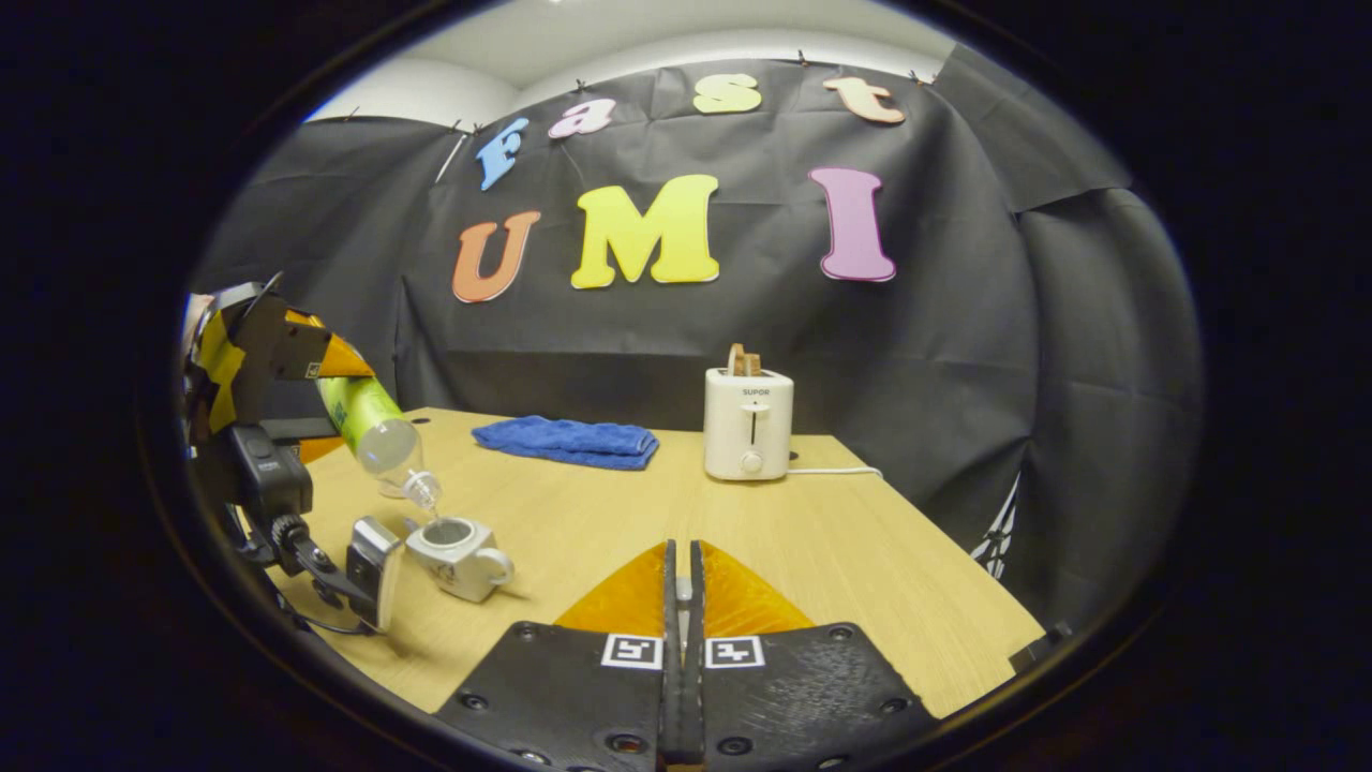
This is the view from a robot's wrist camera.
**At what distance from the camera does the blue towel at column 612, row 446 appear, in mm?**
roughly 549 millimeters

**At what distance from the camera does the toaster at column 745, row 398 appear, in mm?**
roughly 450 millimeters

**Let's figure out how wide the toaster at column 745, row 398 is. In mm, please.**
roughly 121 millimeters

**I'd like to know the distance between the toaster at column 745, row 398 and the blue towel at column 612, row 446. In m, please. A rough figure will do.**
roughly 0.24 meters

